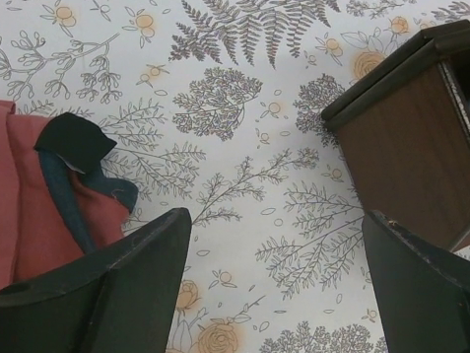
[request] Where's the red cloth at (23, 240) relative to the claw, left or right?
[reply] For the red cloth at (23, 240), it's left.
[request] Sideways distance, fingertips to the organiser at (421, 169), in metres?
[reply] 0.083 metres right, approximately.
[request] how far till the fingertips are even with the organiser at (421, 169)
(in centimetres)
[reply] 6.2 centimetres.
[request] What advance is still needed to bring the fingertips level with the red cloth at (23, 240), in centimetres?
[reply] It's 3.2 centimetres.
